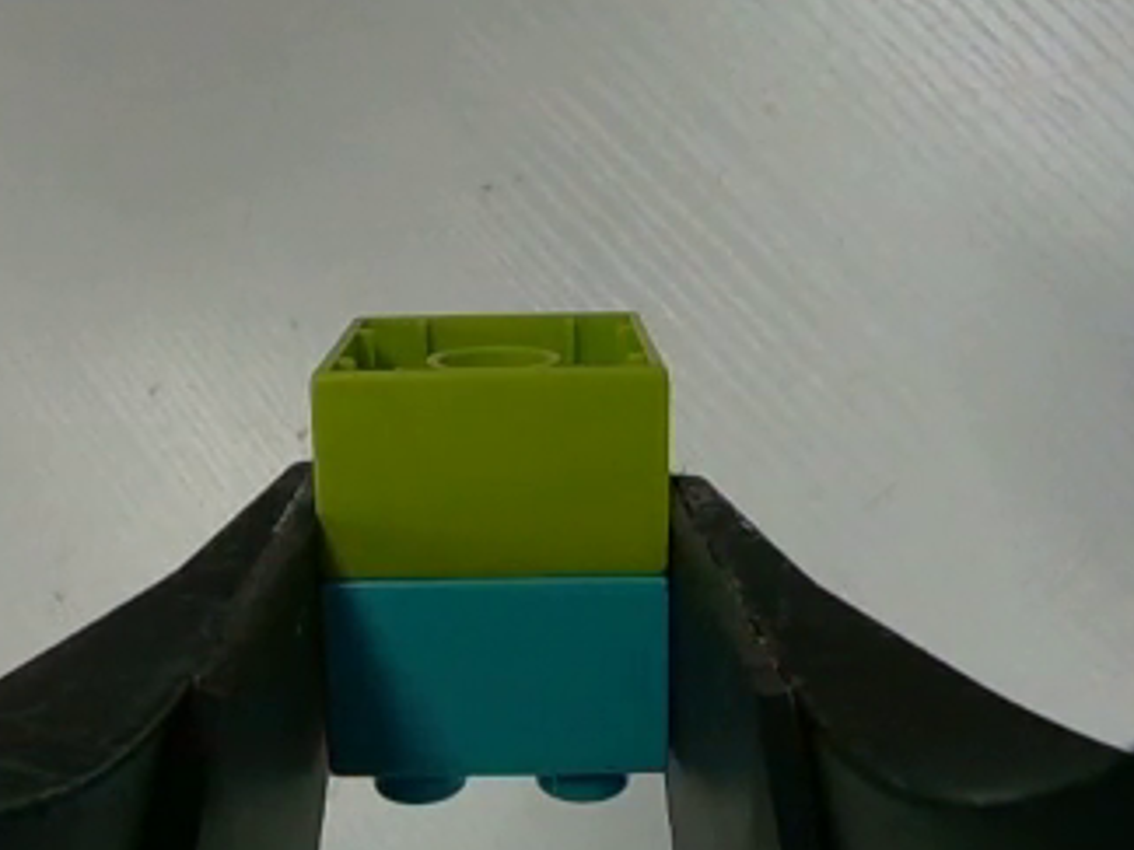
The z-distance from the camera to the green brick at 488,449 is 124 mm.
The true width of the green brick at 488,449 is 32 mm.
